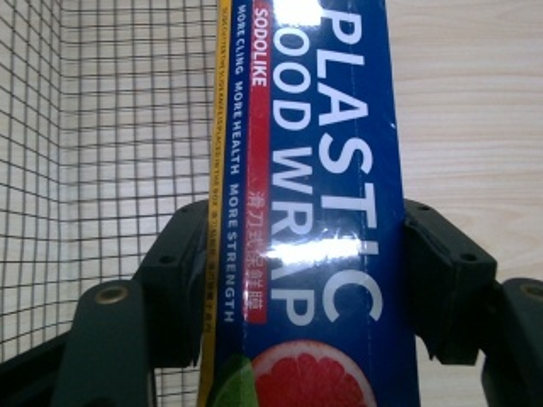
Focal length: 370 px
Q: the plastic wrap box located at (314, 170) or the point at (123, 158) nearer to camera
A: Looks like the plastic wrap box located at (314, 170).
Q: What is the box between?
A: The box is between the two black gripper fingers.
Q: How far from the camera would you say the point at (143, 168) is, in mm?
A: 256 millimeters, roughly.
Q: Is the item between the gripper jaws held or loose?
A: held
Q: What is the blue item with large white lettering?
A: a box of plastic food wrap
